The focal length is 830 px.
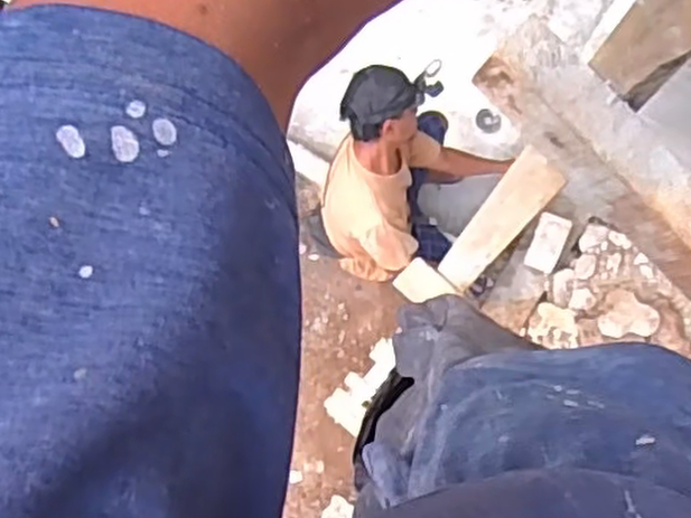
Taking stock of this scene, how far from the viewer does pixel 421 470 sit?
42.3 cm

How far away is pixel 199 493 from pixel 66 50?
3.10 inches

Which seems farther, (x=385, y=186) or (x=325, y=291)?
(x=325, y=291)

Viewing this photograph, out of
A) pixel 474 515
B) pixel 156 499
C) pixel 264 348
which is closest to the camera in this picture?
pixel 156 499

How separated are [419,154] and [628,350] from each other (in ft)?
6.19

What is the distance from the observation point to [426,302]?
0.78m

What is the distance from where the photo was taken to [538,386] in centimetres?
46.2

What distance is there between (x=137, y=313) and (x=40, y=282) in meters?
0.01

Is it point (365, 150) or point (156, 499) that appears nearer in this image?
point (156, 499)

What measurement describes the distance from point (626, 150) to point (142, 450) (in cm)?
32.4

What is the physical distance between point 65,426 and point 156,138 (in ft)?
0.18

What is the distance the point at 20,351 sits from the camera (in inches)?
4.62

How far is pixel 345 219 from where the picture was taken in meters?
2.30

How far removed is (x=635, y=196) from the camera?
39.1 cm

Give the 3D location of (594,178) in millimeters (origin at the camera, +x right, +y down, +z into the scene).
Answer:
(122, -40, 406)

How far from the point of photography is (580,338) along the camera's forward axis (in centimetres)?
278.8

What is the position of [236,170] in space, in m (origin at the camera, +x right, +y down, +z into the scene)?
(-0.019, -0.016, 0.147)

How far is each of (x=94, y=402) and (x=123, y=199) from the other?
0.04m

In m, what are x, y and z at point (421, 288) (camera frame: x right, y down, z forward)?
(0.071, 0.027, 0.776)

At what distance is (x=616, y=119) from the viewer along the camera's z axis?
0.39m

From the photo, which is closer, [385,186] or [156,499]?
[156,499]

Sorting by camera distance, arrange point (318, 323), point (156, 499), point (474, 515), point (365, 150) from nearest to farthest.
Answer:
point (156, 499) → point (474, 515) → point (365, 150) → point (318, 323)

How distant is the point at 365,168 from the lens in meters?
2.20
